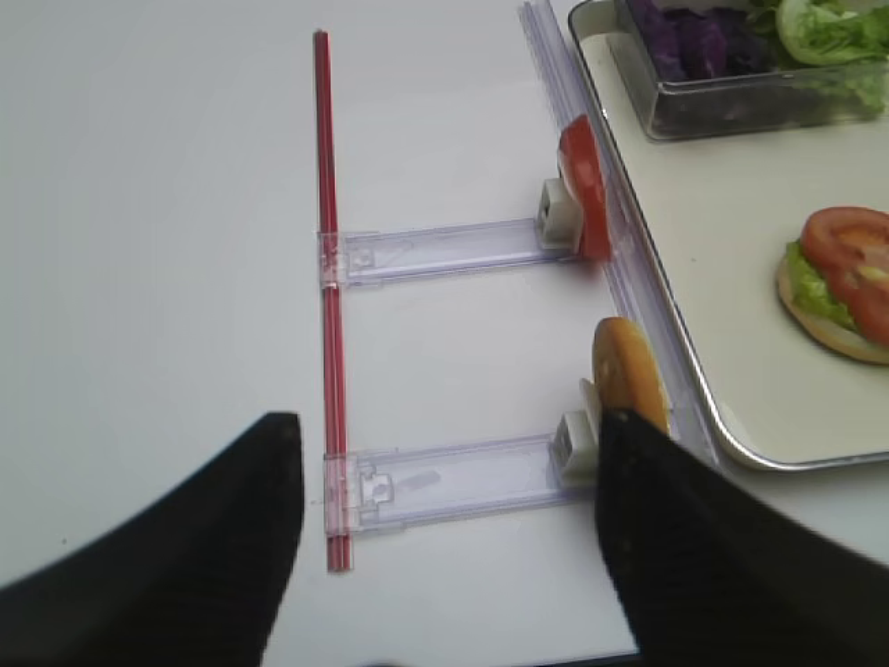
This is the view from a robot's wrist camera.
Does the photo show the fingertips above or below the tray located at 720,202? below
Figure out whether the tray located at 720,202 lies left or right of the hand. right
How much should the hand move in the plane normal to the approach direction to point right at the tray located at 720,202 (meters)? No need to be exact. right 0.17, down 0.03
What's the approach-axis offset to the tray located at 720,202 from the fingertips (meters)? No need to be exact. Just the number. 0.32
